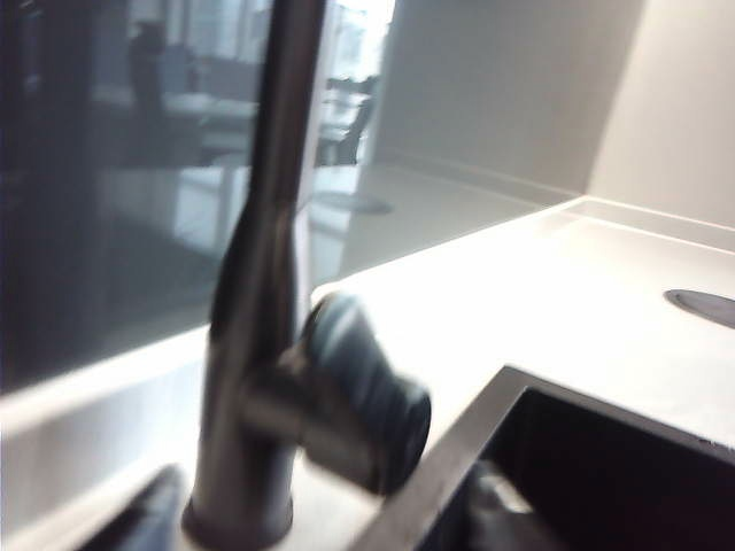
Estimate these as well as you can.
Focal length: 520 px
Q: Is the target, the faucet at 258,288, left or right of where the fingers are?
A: Left.
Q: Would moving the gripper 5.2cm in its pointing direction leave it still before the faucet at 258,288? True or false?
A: True.
